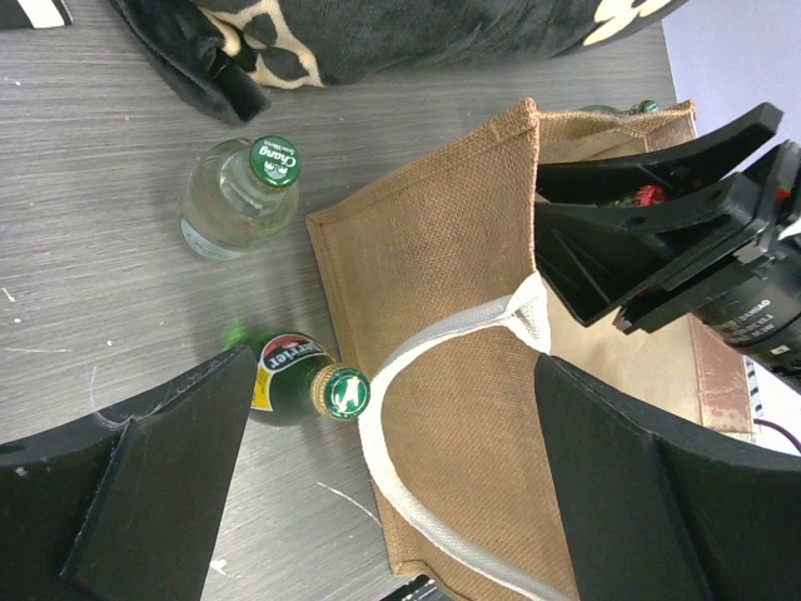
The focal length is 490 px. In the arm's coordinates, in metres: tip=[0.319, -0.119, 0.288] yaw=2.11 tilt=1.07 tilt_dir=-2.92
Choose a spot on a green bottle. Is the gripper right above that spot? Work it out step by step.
Green bottle: at (302, 385)
Where the gripper would land: (223, 355)
Gap right in the image ≈ 0.015 m
Gap up in the image ≈ -0.016 m
Image right, in the arm's axes = (cos(yaw), sin(yaw)) = (cos(2.11), sin(2.11)) = (-0.513, 0.858)
Image up, in the arm's axes = (-sin(yaw), cos(yaw)) = (-0.858, -0.513)
Move = gap right × image right + gap up × image up = 0.015 × (-0.513, 0.858) + (-0.016) × (-0.858, -0.513) = (0.006, 0.021) m
Goal = tip + move = (0.319, -0.119) + (0.006, 0.021) = (0.325, -0.098) m
Length of the move = √(0.006² + 0.021²) = 0.022 m
Lined up (within 0.02 m)? 0.022 ≥ 0.02, so no
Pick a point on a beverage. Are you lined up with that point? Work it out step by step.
Beverage: at (240, 194)
Where the gripper would land: (223, 355)
Gap right in the image ≈ -0.021 m, ignoring height (the point only appears right of the landing spot because of the viewpoint)
Gap up in the image ≈ 0.085 m
Image right, in the arm's axes = (cos(yaw), sin(yaw)) = (cos(2.11), sin(2.11)) = (-0.513, 0.858)
Image up, in the arm's axes = (-sin(yaw), cos(yaw)) = (-0.858, -0.513)
Move = gap right × image right + gap up × image up = -0.021 × (-0.513, 0.858) + 0.085 × (-0.858, -0.513) = (-0.062, -0.062) m
Goal = tip + move = (0.319, -0.119) + (-0.062, -0.062) = (0.257, -0.181) m
Length of the move = √((-0.062)² + (-0.062)²) = 0.088 m
Lined up (within 0.02 m)? 0.088 ≥ 0.02, so no
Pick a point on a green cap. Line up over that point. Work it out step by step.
Green cap: at (273, 155)
Where the gripper would land: (223, 355)
Gap right in the image ≈ -0.011 m, ignoring height (the point only appears right of the landing spot because of the viewpoint)
Gap up in the image ≈ 0.100 m
Image right, in the arm's axes = (cos(yaw), sin(yaw)) = (cos(2.11), sin(2.11)) = (-0.513, 0.858)
Image up, in the arm's axes = (-sin(yaw), cos(yaw)) = (-0.858, -0.513)
Move = gap right × image right + gap up × image up = -0.011 × (-0.513, 0.858) + 0.100 × (-0.858, -0.513) = (-0.080, -0.061) m
Goal = tip + move = (0.319, -0.119) + (-0.080, -0.061) = (0.239, -0.180) m
Length of the move = √((-0.080)² + (-0.061)²) = 0.101 m
Lined up already (within 0.02 m)? 0.101 ≥ 0.02, so no
